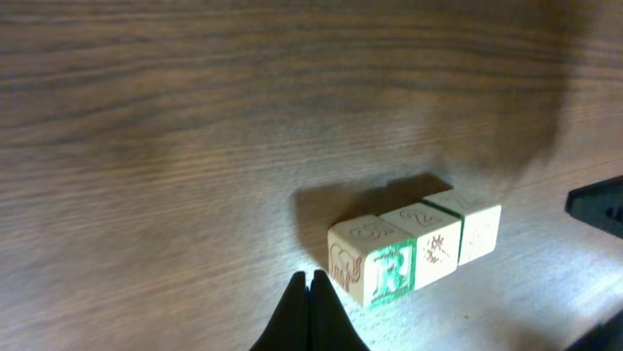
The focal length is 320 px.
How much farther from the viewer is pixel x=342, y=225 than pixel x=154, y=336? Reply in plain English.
Something like 2.8 cm.

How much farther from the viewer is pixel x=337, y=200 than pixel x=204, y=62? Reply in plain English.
Something like 4.2 cm.

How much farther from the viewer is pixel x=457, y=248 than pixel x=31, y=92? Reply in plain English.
Something like 6.7 cm.

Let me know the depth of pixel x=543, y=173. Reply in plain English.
It's roughly 24.1 cm from the lens.

